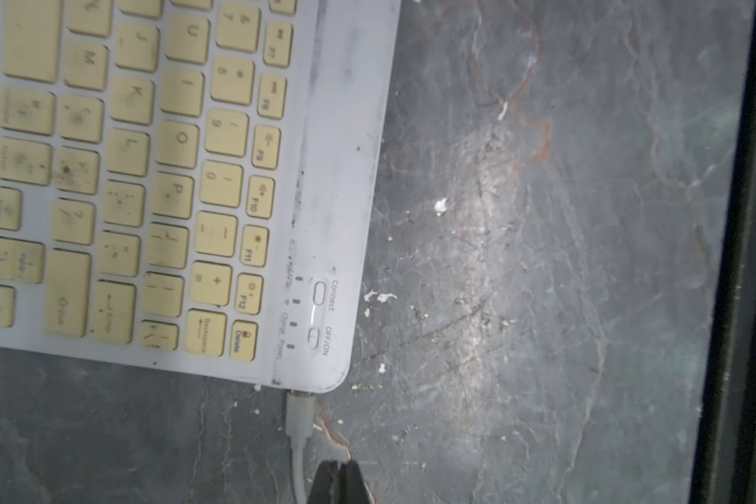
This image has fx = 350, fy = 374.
What's the remaining forward stroke to the wireless keyboard located at (175, 94)? (in millimeters) Roughly is fine.

Depth-wise, along the approach, the wireless keyboard located at (175, 94) lies in front of the fingers by 74 mm.

Which direction and how far sideways to align the fingertips with the wireless keyboard located at (175, 94)? (in millimeters) Roughly is fine.

The lateral move that lines the hand up with the wireless keyboard located at (175, 94) is 58 mm to the left.

